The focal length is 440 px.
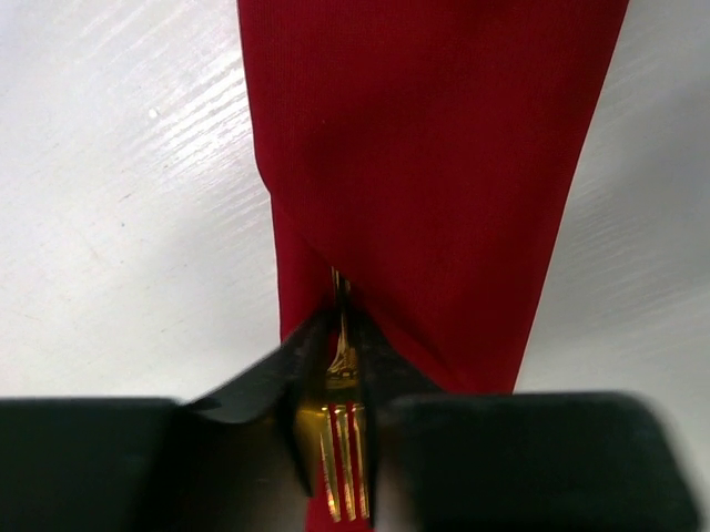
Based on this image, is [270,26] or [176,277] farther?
[176,277]

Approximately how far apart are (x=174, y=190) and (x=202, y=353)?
0.07m

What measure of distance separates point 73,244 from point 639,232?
190mm

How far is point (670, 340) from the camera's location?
6.05 inches

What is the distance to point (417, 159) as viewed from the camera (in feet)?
0.42

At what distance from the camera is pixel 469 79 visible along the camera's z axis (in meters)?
0.11

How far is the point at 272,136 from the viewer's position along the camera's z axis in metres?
0.13

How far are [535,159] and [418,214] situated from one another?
3.7cm

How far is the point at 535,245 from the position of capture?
138 millimetres

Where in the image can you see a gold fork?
(342, 443)

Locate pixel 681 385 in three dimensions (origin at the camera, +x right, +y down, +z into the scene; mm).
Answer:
(124, 43, 164)

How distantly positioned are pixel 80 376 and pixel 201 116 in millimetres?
135

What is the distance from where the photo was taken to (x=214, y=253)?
150mm

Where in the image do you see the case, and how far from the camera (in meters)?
(433, 166), 0.127 meters

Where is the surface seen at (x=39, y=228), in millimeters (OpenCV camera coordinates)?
(-113, -15, 152)

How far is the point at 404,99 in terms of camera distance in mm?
118

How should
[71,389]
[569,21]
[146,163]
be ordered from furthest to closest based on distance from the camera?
1. [71,389]
2. [146,163]
3. [569,21]

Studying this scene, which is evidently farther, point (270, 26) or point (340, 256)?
point (340, 256)

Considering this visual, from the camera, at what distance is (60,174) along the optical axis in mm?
140
